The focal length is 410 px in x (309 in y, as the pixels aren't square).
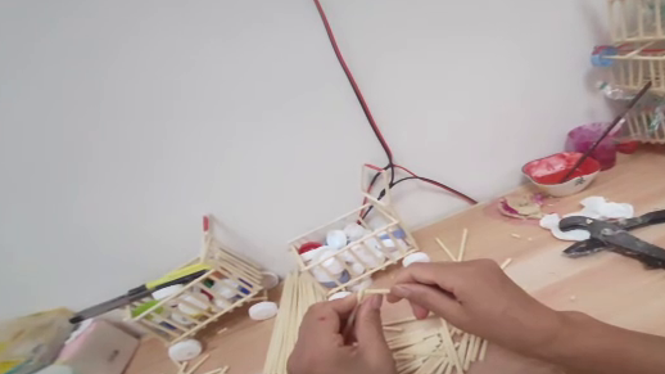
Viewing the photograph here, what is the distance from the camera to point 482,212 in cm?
53.6

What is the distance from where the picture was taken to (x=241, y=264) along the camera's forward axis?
0.508m

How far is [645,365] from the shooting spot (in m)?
0.207

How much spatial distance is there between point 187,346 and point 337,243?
22.4cm

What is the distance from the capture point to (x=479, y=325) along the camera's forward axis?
0.857 feet

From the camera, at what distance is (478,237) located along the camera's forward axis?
0.475 meters

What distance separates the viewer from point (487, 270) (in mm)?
275

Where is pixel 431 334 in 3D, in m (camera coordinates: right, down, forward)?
(0.093, 0.188, 0.365)

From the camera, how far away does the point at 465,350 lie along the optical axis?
33.1 cm

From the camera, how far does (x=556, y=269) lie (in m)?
0.377

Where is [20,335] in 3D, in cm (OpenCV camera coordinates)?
(-32.9, 21.8, 51.6)

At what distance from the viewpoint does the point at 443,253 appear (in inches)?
18.91

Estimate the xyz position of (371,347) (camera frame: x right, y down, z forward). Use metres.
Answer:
(0.028, 0.153, 0.282)
